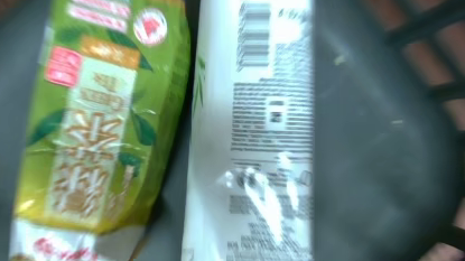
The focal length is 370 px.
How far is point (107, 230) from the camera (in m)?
0.161
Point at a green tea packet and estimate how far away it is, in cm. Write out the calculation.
Location: (99, 129)
Opposite edges: (29, 116), (170, 143)
Apparent span = √((170 - 29)² + (143 - 116)²) = 144 px
Actual span ≈ 6.2 cm
Distance = focal length × actual span / apparent span = 370 × 6.2 / 144 = 15.9 cm
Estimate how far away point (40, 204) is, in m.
0.156
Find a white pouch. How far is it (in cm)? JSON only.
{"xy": [256, 164], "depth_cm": 16.1}
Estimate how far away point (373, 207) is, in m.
0.204
